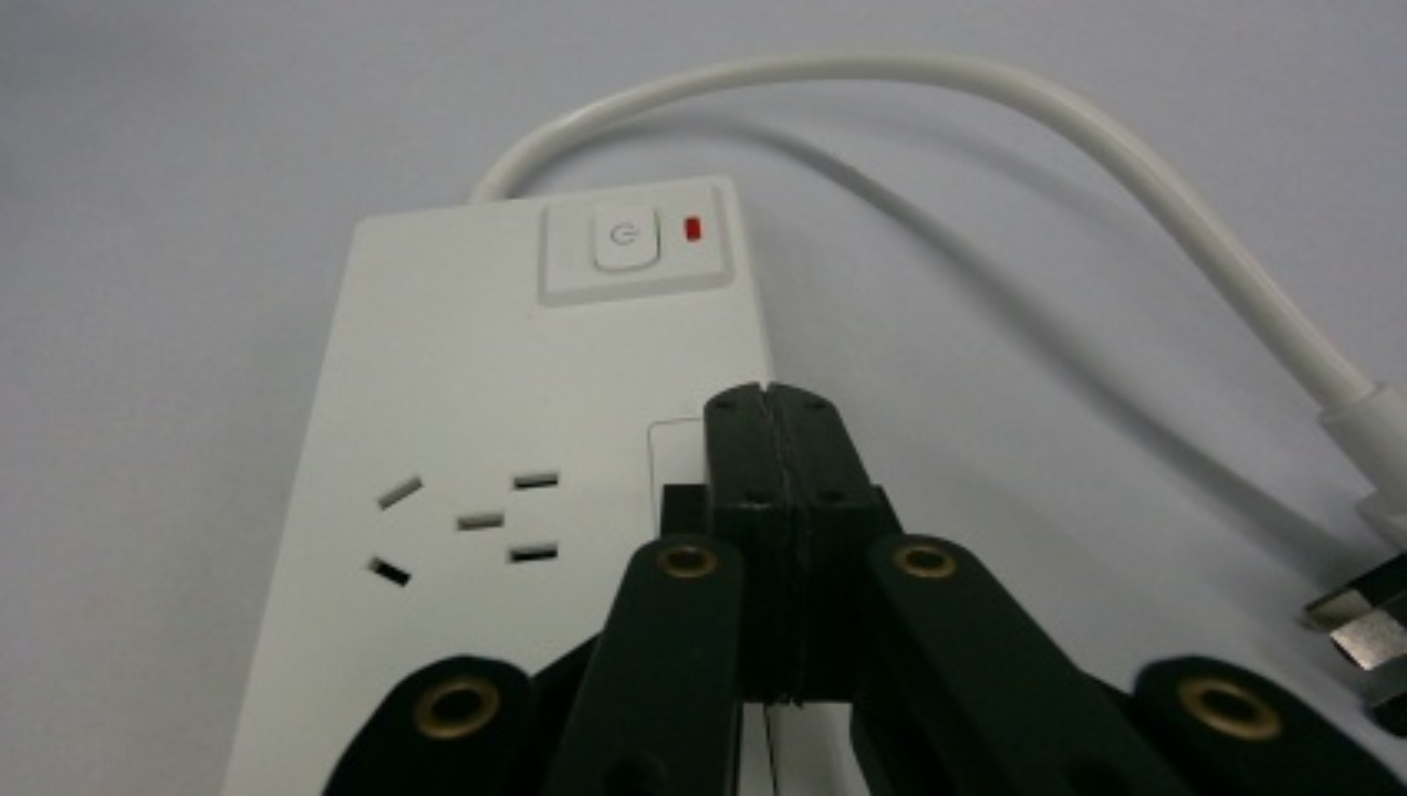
the switch at (628, 223) distance from viewpoint: 146 mm
the switch at (628, 223) grasp width: 13 mm
